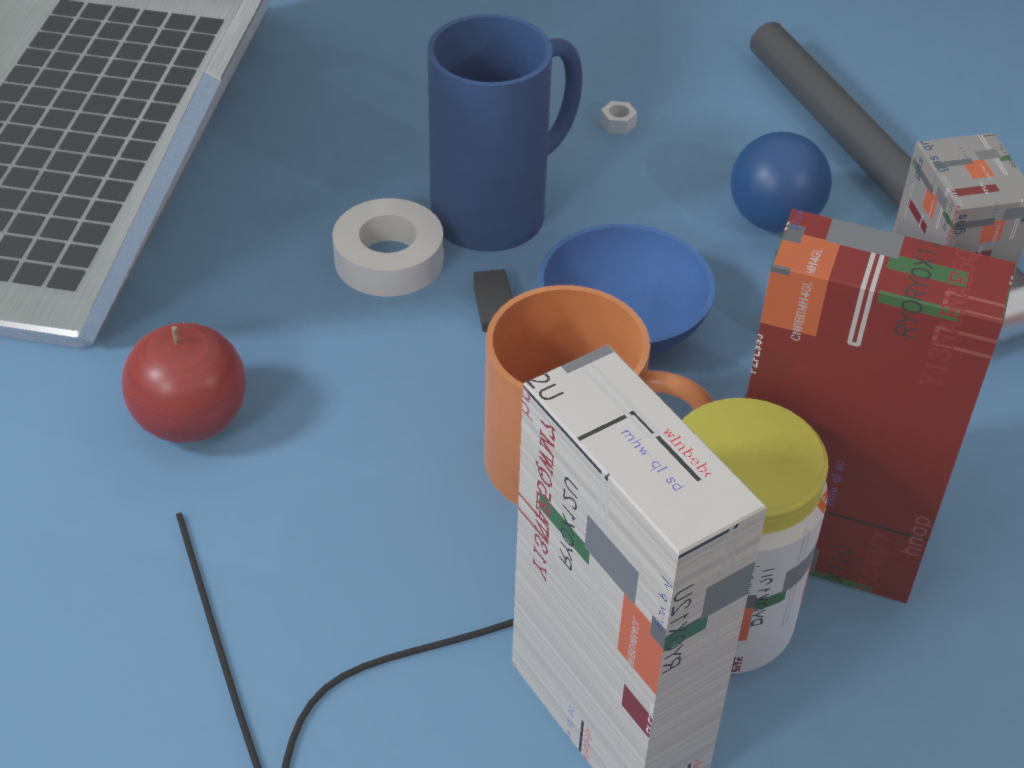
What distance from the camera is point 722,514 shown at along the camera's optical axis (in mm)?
525

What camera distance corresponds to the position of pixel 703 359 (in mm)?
831

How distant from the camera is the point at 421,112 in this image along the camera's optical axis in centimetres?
97.5

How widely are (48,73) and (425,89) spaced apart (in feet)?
0.765

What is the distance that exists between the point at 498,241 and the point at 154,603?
0.290 meters

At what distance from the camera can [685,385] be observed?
0.719m

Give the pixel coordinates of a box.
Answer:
(627,567)

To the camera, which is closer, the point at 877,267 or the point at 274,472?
the point at 877,267

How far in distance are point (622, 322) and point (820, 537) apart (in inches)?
5.34

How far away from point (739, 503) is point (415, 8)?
61.8cm

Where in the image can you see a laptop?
(99,144)

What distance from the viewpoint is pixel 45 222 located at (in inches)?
34.52

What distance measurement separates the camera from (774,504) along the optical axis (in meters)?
0.616

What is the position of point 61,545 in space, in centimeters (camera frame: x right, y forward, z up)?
(-21.1, 73.6, -7.6)

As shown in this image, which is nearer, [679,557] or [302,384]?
[679,557]

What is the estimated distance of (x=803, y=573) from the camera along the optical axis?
0.657 meters

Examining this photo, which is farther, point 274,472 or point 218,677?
point 274,472

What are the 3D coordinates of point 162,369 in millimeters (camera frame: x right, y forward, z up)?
(-166, 745, 7)

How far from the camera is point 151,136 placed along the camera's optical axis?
93.1 cm
